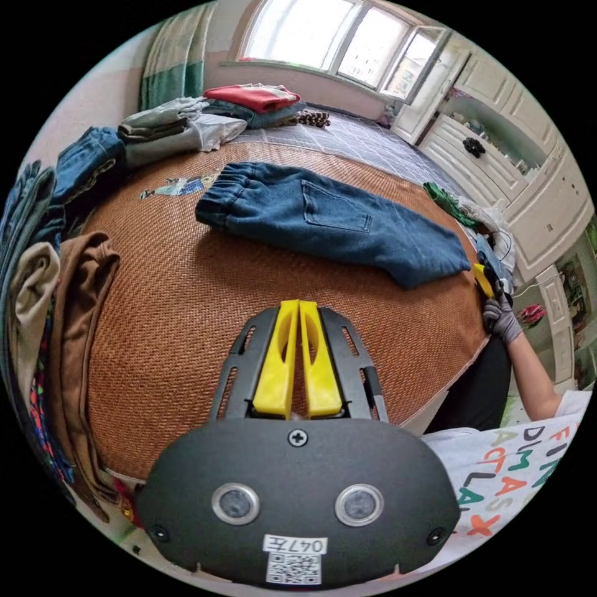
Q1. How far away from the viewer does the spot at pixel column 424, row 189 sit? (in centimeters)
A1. 67.3 cm.

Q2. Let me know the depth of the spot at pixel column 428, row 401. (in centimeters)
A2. 21.9 cm.

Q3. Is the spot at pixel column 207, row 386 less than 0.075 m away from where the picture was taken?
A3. No.

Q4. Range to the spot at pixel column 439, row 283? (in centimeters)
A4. 32.9 cm.

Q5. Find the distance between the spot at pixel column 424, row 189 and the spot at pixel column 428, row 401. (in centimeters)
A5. 99.9 cm.

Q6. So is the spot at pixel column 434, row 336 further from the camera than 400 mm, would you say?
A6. No.

